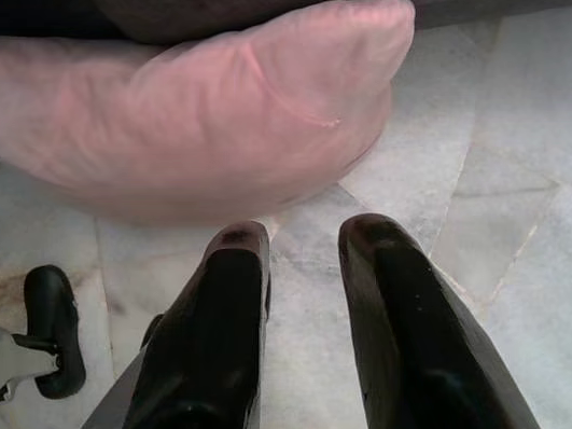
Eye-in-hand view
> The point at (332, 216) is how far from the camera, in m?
Roughly 0.644 m from the viewpoint.
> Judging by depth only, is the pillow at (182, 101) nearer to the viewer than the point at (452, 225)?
Yes.
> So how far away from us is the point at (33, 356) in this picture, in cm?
52.1 cm or so.
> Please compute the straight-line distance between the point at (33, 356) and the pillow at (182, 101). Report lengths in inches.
About 15.2 in, straight-line.
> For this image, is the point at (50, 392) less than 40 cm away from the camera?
No.
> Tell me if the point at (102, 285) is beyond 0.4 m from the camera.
Yes.
